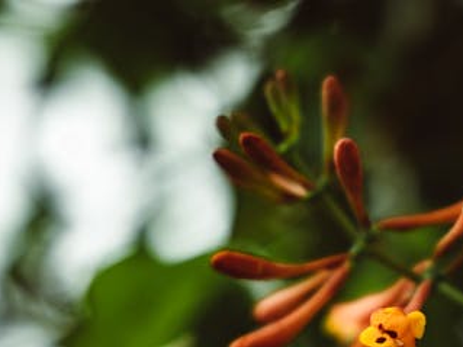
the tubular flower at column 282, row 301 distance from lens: 39.1cm.
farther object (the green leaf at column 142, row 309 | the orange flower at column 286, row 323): The green leaf.
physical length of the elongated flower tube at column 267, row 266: 3.1cm.
